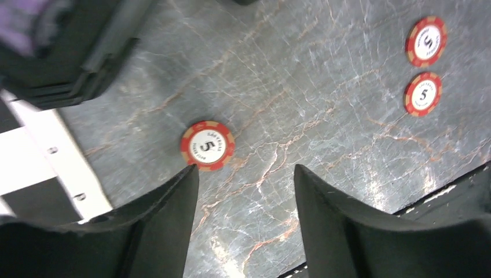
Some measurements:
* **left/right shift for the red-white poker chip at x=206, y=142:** left: 3 centimetres
